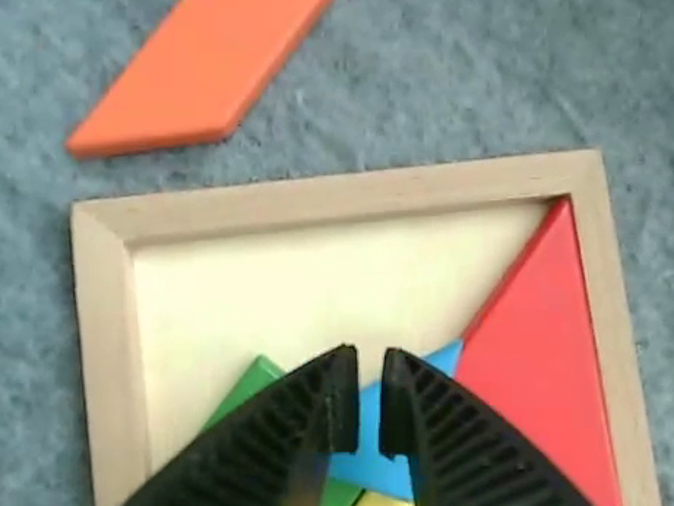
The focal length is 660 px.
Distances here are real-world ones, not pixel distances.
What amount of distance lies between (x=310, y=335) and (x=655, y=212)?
92mm

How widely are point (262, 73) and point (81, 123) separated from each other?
0.044m

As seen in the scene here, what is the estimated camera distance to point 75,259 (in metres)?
0.146

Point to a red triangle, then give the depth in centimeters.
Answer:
(546, 344), 14.6 centimeters

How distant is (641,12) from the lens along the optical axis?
16.8 cm

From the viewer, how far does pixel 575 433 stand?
144mm

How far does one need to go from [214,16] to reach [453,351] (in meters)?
0.093

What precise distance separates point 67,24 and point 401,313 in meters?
0.104

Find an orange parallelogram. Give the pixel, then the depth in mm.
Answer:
(209,59), 151 mm

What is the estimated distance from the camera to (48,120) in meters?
0.159

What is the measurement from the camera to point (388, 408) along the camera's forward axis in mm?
114

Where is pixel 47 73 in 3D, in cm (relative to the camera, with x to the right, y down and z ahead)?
(-6.7, -4.2, 16.0)

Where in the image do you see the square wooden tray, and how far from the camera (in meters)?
(341, 190), 0.150 meters

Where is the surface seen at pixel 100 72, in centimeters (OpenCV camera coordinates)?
(-5.5, -4.2, 16.0)

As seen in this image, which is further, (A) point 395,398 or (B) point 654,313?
(B) point 654,313

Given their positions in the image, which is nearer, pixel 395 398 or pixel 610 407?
pixel 395 398

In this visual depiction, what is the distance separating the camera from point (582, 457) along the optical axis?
144 millimetres

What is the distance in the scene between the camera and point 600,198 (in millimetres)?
152

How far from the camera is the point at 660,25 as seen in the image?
0.552 ft
